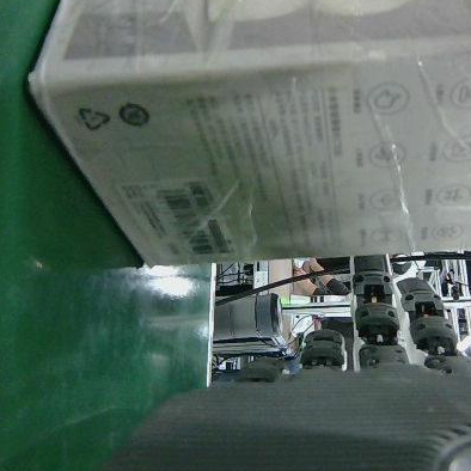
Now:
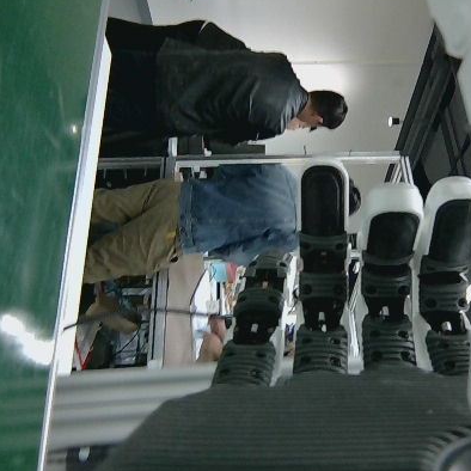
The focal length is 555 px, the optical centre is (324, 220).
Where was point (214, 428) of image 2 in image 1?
on the gripper
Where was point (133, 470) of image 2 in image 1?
on the gripper
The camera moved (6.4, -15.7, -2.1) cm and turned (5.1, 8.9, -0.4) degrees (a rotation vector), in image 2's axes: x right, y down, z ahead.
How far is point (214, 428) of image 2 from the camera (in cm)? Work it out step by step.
Same point in image 1: it moves with the camera, so can't triangulate
Estimated depth ≈ 9.3 cm
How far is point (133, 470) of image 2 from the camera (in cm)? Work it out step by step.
Same point in image 1: it moves with the camera, so can't triangulate
Estimated depth ≈ 8.6 cm
